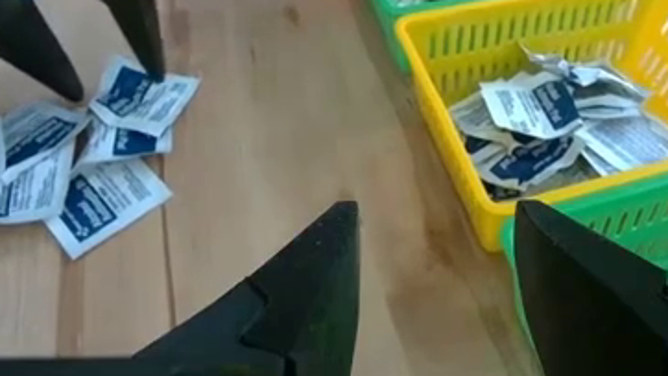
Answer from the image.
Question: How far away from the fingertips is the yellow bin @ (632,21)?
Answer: 0.257 meters

